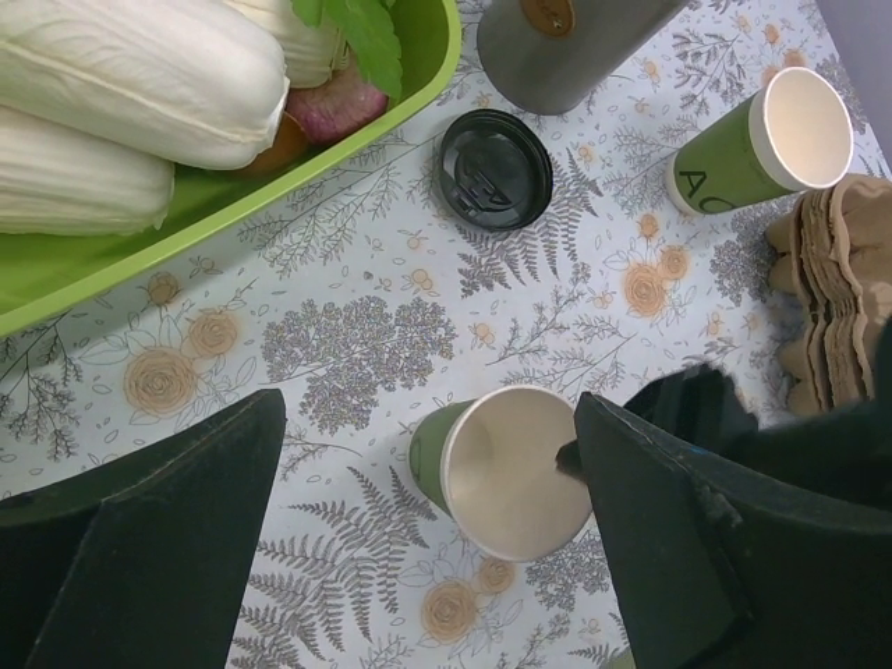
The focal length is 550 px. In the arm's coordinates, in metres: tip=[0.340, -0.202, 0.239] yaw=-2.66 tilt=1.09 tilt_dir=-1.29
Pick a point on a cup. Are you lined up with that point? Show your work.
Cup: at (785, 142)
Where the gripper would land if lowered straight down: (311, 421)
Offset right in the picture ≈ 0.303 m
Offset up in the picture ≈ 0.196 m
Picture right, in the arm's axes = (cos(yaw), sin(yaw)) = (cos(-2.66), sin(-2.66)) = (-0.886, -0.463)
Picture up, in the arm's axes = (-sin(yaw), cos(yaw)) = (0.463, -0.886)
Move = offset right × picture right + offset up × picture up = 0.303 × (-0.886, -0.463) + 0.196 × (0.463, -0.886) = (-0.178, -0.314) m
Goal = tip + move = (0.340, -0.202) + (-0.178, -0.314) = (0.162, -0.516) m
Length of the move = √((-0.178)² + (-0.314)²) = 0.361 m
Lined up (within 0.02 m)? 0.361 ≥ 0.02, so no
